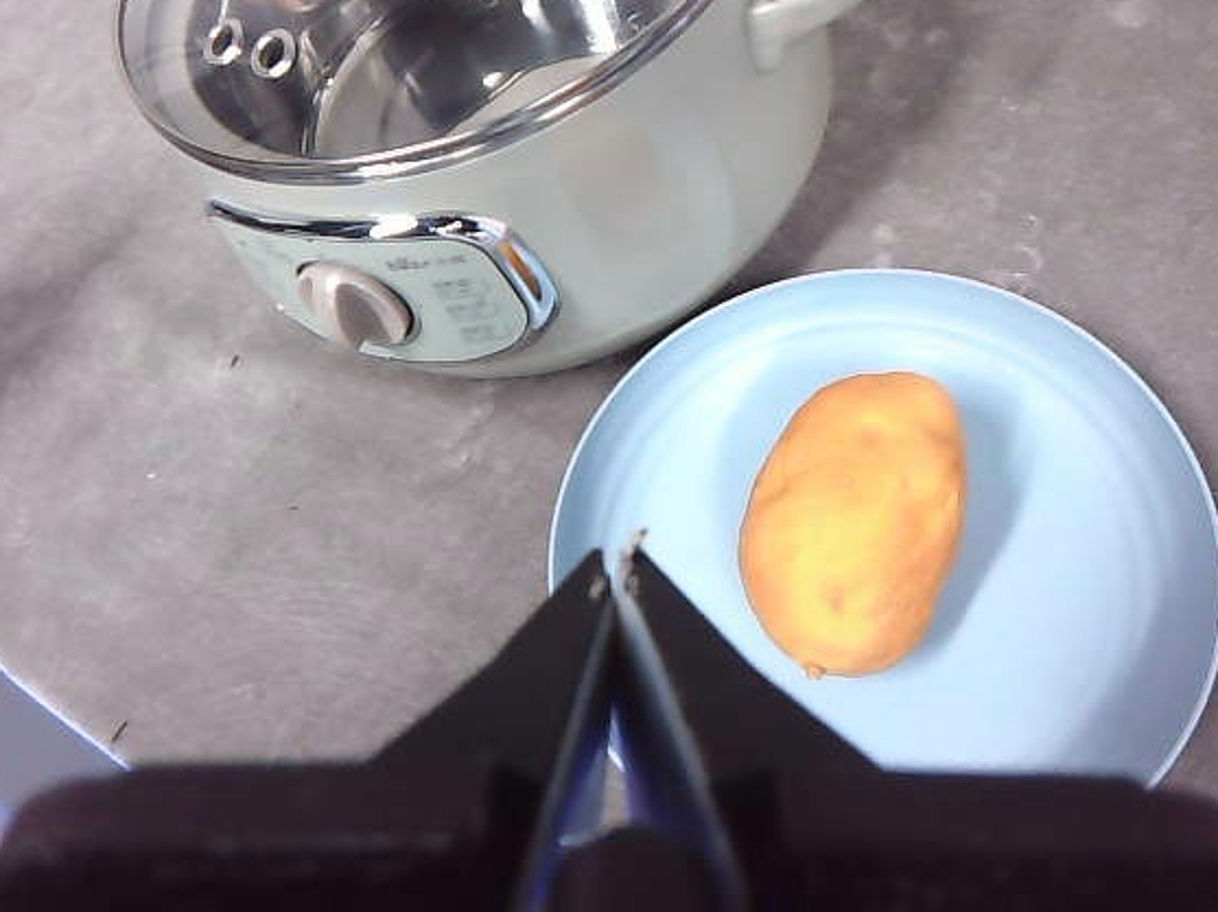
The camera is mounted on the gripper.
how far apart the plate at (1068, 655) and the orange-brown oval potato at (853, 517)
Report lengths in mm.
Just about 84 mm.
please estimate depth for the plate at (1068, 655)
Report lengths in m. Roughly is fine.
Approximately 0.30 m.
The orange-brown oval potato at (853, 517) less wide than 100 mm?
yes
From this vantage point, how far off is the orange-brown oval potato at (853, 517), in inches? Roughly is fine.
Around 11 in.
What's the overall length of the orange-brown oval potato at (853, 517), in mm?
Roughly 93 mm.
